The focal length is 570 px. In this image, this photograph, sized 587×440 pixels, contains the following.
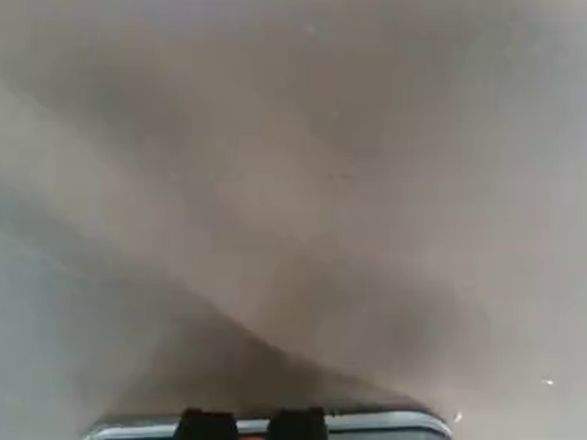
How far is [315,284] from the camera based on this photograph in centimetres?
15.6

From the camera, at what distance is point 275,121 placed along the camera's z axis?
129 millimetres

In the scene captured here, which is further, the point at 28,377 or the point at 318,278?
the point at 28,377

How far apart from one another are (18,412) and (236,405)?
0.076 metres

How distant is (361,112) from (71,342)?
4.37 inches

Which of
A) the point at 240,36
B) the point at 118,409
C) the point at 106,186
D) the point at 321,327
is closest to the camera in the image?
the point at 240,36

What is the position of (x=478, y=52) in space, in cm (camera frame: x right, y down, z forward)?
(3.8, -3.4, 12.0)

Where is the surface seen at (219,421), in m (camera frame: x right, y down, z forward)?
(-0.018, 0.048, 0.132)

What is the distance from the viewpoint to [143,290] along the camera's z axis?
15.8 cm

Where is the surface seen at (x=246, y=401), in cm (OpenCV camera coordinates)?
(-1.6, 6.0, 18.4)

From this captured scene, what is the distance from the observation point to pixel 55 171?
13.8cm

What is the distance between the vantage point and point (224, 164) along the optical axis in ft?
0.445

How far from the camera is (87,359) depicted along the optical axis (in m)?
0.174

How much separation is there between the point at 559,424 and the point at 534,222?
8.7 cm

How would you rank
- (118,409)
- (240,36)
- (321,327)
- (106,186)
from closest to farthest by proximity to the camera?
(240,36), (106,186), (321,327), (118,409)

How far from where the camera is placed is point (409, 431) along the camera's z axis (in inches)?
6.97

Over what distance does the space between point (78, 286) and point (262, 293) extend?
0.052m

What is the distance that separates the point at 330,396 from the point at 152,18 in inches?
4.88

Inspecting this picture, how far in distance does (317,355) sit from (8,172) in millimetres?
99

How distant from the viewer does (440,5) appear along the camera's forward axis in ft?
0.377

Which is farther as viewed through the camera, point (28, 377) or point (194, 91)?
point (28, 377)

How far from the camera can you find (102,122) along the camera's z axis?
0.428 ft
